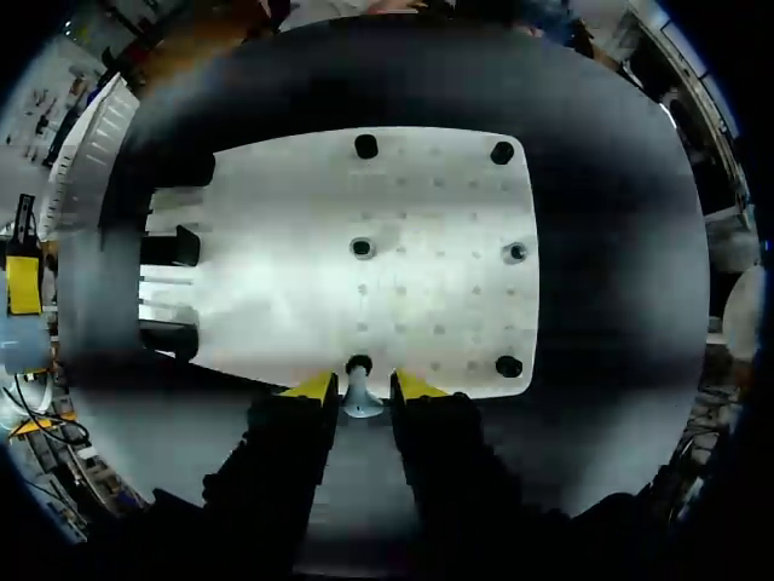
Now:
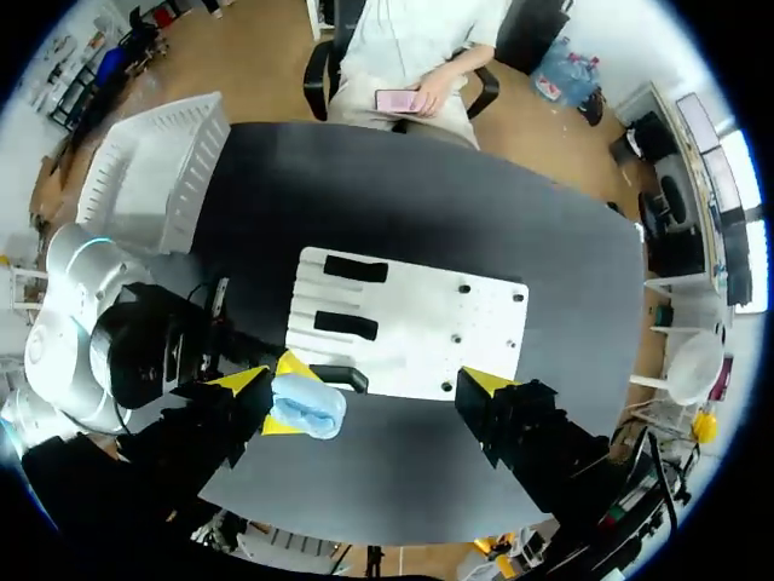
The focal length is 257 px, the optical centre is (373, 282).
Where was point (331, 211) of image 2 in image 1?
[194, 126]
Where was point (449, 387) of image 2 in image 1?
[358, 364]
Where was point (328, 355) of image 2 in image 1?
[171, 308]
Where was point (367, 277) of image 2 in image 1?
[194, 173]
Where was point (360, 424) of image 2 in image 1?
[232, 428]
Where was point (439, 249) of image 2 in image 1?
[321, 112]
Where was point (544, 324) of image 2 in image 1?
[575, 214]
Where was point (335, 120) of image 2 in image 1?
hidden
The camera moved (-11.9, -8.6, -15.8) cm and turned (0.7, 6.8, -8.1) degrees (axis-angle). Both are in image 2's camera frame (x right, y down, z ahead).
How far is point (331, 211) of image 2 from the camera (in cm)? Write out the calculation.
Match in image 1: (194, 126)
Lens distortion: too large to triangulate
Estimated depth ~ 30.8 cm
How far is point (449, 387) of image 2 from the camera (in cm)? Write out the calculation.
Match in image 1: (358, 364)
Lens distortion: too large to triangulate
Estimated depth ~ 28.0 cm
